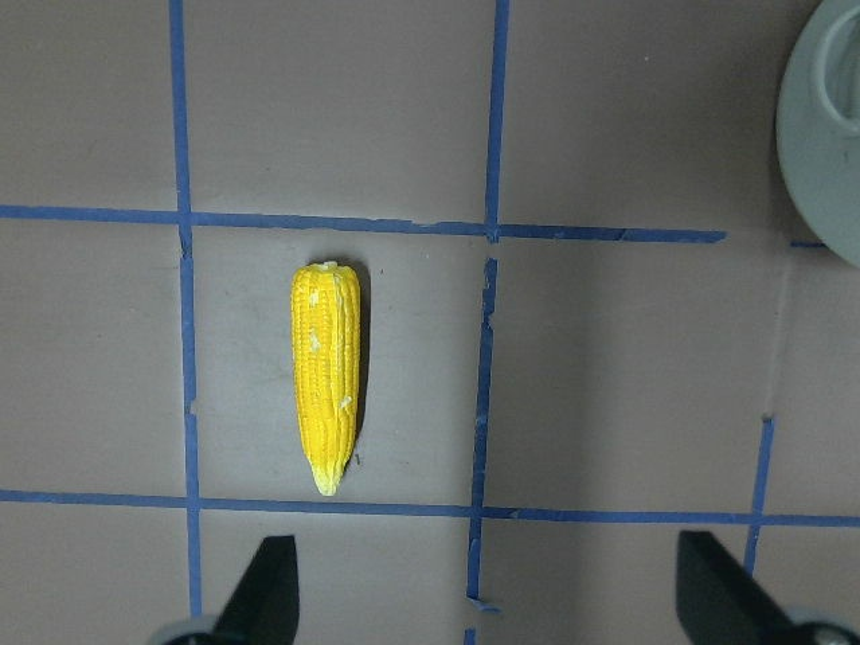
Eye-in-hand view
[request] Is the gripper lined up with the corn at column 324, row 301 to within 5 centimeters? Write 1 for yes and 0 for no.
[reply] 0
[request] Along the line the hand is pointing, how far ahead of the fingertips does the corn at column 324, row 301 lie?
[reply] The corn at column 324, row 301 is 11.4 inches ahead.
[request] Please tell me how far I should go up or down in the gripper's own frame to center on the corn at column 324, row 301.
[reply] It's 1.6 inches up.
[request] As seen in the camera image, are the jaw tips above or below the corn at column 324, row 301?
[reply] The jaw tips appear below the corn at column 324, row 301 in the camera image.
